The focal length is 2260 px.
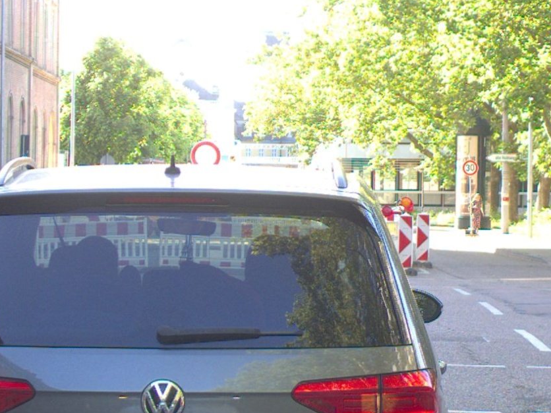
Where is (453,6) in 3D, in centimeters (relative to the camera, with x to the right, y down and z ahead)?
(492, -551, 6252)

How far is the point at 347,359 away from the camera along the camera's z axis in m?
6.13

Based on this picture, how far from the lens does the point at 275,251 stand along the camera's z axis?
6.34m

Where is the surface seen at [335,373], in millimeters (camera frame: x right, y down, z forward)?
(164, 453, 6143)

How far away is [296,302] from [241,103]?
123ft

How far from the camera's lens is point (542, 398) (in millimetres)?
16805

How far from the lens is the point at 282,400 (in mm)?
6093

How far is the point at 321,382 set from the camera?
243 inches

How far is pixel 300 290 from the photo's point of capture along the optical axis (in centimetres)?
615

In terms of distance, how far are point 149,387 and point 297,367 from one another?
0.41 metres

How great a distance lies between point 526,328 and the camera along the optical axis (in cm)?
2471

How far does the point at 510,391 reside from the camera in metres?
17.3

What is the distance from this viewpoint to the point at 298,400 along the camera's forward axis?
610cm

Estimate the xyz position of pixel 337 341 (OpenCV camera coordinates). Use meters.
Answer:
(0.17, 0.37, 6.25)
